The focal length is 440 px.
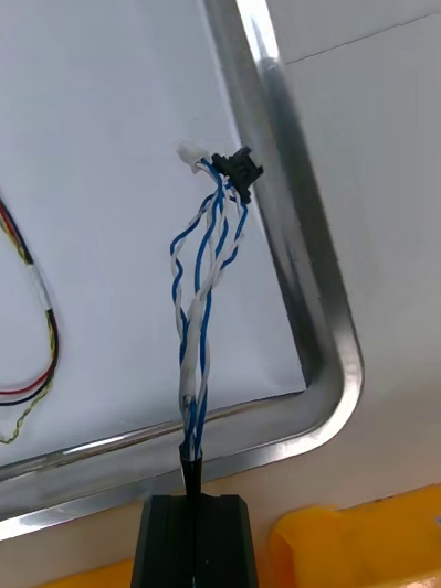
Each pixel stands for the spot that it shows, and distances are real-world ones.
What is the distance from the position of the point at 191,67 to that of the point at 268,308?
0.392ft

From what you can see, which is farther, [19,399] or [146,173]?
[19,399]

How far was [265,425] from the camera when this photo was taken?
0.715ft

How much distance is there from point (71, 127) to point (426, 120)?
16.9cm

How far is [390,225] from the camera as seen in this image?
224mm

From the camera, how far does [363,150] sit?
215 millimetres

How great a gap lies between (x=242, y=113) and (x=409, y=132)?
82 millimetres

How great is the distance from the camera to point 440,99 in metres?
0.212

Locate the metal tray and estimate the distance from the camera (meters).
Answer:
[306, 275], 0.203 meters

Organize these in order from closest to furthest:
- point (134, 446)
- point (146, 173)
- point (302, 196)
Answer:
point (302, 196) → point (146, 173) → point (134, 446)

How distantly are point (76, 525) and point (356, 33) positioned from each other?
301mm

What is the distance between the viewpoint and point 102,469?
22.1cm

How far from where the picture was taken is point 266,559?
26.1 cm

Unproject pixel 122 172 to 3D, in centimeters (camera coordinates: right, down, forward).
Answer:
(-4.7, -5.8, 20.7)

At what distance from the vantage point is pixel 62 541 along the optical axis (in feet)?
0.828

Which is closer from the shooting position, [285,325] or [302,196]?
[302,196]

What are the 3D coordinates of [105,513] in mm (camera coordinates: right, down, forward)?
(-67, 129, 250)

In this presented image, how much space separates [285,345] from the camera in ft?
0.741
